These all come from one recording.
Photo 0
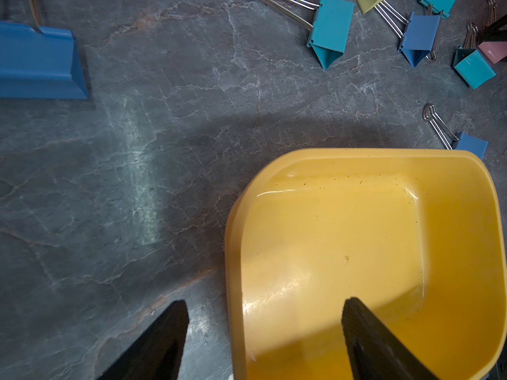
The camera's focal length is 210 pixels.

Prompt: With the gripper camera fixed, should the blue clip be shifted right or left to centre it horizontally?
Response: right

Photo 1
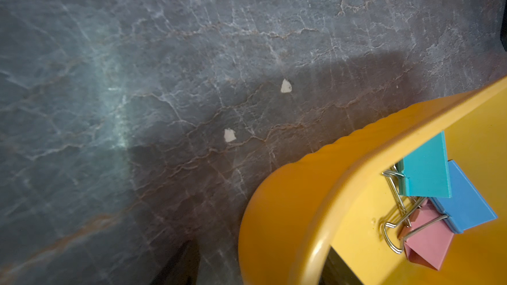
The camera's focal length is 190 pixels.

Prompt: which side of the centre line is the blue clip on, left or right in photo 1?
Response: right

